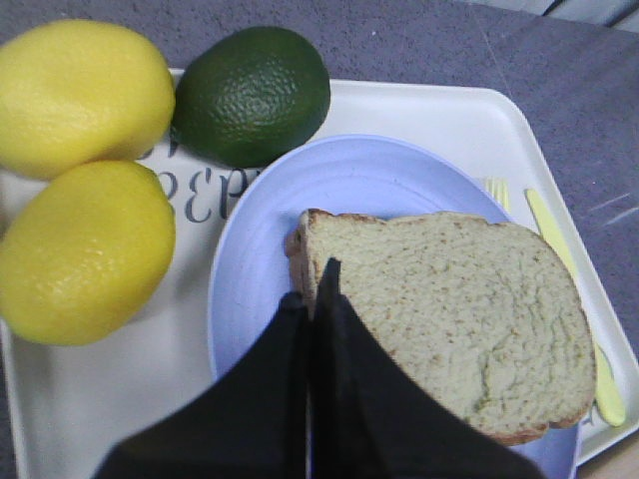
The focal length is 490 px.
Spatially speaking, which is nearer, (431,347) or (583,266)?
(431,347)

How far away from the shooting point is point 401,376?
0.08 meters

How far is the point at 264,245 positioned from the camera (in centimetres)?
26.8

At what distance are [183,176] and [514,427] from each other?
0.20 meters

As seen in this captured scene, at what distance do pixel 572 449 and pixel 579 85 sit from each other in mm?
384

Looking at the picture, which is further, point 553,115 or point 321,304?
point 553,115

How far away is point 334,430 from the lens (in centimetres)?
8.1

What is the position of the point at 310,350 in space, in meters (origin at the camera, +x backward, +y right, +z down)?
(-0.115, -0.002, 0.031)

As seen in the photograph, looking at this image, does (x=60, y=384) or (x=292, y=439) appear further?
(x=60, y=384)

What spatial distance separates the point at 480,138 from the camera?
0.39 meters

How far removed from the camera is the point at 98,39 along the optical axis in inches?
7.85

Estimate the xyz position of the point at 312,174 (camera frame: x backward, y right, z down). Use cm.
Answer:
(-29.0, -0.5, -2.6)

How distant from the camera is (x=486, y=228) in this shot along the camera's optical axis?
25.7cm

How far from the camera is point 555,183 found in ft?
1.41

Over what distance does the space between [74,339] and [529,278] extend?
0.21m

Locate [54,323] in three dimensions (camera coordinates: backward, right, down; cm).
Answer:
(-17.1, -9.2, 3.7)

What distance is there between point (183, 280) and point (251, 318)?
39mm

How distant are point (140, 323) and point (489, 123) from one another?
31.4 cm

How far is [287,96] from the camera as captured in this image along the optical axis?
9.37 inches

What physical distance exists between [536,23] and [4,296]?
0.54 metres

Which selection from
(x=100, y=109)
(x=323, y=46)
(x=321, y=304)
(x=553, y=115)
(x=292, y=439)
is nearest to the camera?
(x=292, y=439)

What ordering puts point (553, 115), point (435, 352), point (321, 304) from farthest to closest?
point (553, 115), point (435, 352), point (321, 304)

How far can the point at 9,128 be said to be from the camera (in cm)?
18.3
